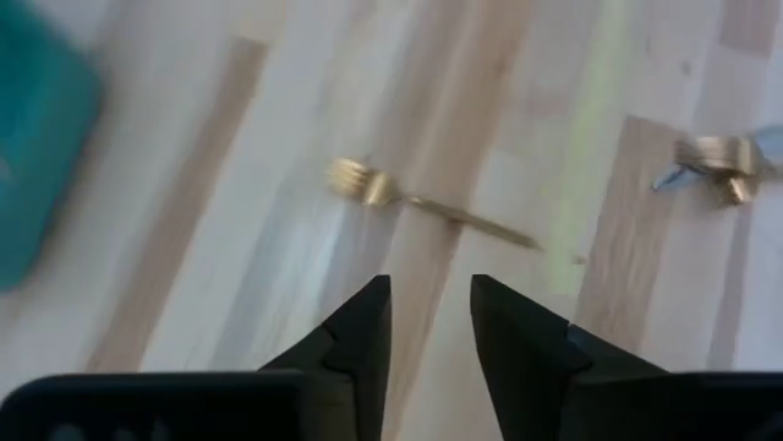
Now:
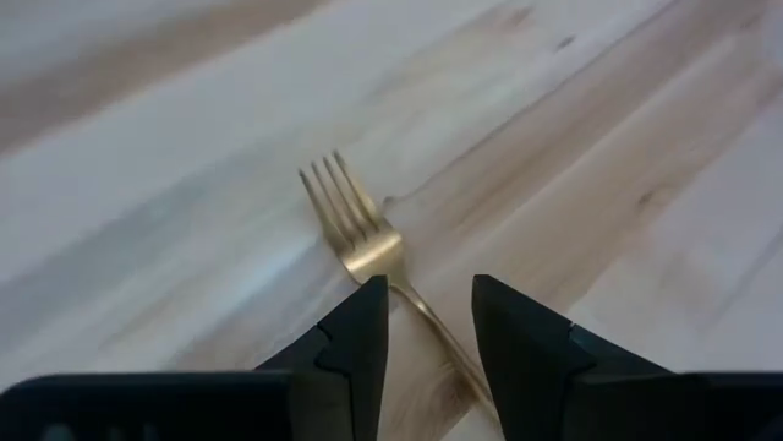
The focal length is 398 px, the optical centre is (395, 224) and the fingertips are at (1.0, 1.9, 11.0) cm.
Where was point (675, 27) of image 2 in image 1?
out of view
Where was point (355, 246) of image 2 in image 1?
[364, 191]
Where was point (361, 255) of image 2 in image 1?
[371, 193]
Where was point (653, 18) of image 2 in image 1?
out of view
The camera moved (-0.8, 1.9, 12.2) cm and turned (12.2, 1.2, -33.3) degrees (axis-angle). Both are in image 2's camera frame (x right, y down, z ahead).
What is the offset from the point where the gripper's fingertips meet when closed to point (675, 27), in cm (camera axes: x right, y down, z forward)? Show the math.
Same point in image 1: out of view, so can't triangulate
Estimated depth ≈ 22.6 cm
Right of the camera ≈ 16.2 cm
Down from the camera ≈ -11.3 cm
Offset = (right, down, depth) - fingertips = (16.2, -11.3, 22.6) - (1.0, 1.9, 11.0) = (15.2, -13.2, 11.6) cm
Would the fingertips close on that exact spot? no
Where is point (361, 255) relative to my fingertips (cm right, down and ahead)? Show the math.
Same point in image 1: (371, 193)
Lens distortion: small, but the parallax is too slight for a reliable depth
Estimated depth ≈ 15.3 cm
Right of the camera = (x - centre x) × depth / focal length = (361 - 395) × 15.3 / 398 = -1.3 cm
Down from the camera = (y - centre y) × depth / focal length = (255 - 224) × 15.3 / 398 = 1.2 cm
Offset = (right, down, depth) - fingertips = (-1.3, 1.2, 15.3) - (1.0, 1.9, 11.0) = (-2.3, -0.7, 4.3) cm
Would the fingertips close on that exact spot? no
